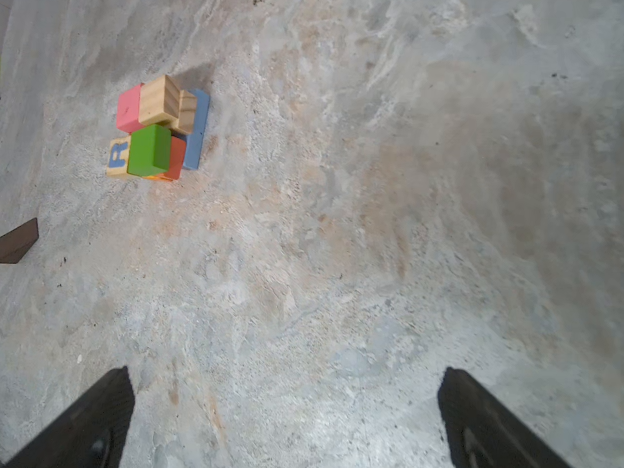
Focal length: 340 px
Q: If a robot told to pick up whichever of the dark brown block located at (15, 243) or the green block located at (148, 159) is on the right grabbed the wrong one, which did it grab?
A: The dark brown block
Q: To shift the view from the green block located at (148, 159) toward the dark brown block located at (15, 243), should the camera pan left or right?
A: Left
Q: If we cropped this photo down to only its left half, would the lettered block located at (128, 103) still be in it?
A: Yes
Q: If a function returns true when its first argument is farther from the camera, does `check(the lettered block located at (128, 103), the dark brown block located at (15, 243))` return true?
A: No
